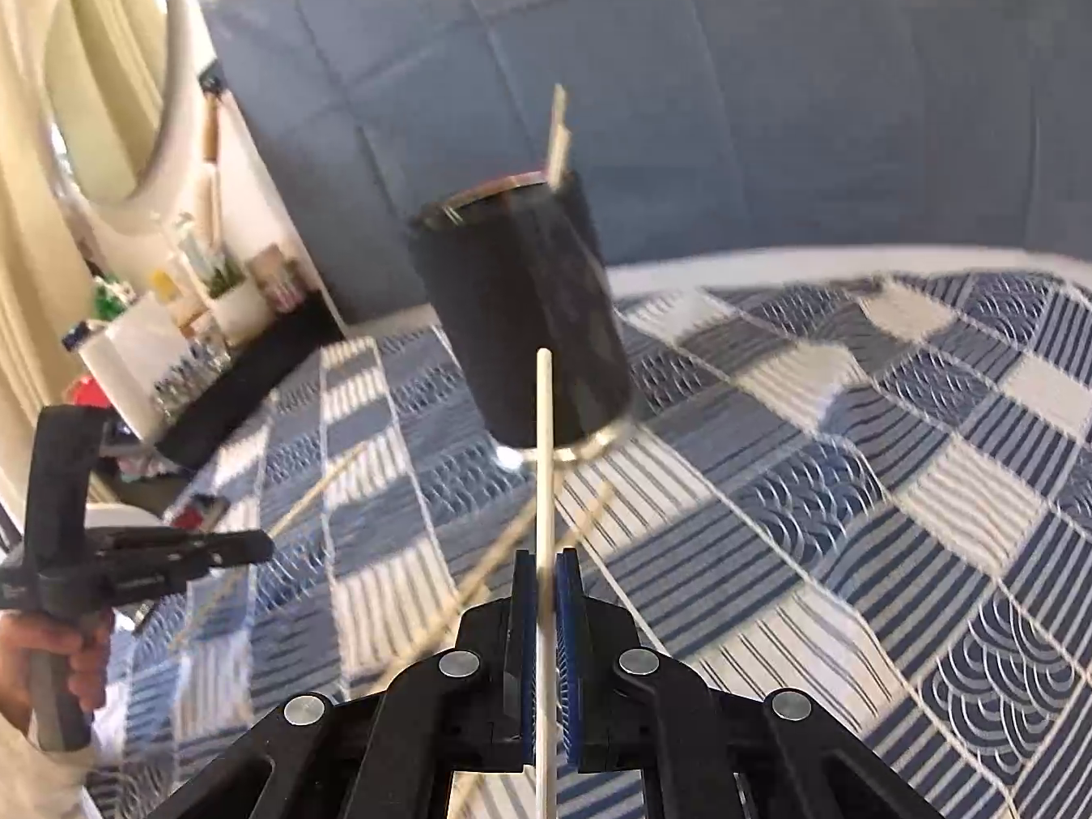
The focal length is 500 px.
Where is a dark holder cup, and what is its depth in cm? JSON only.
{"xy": [506, 256], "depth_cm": 23.2}
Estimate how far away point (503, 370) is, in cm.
27.8
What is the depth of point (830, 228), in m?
0.41
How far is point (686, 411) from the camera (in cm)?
31.4
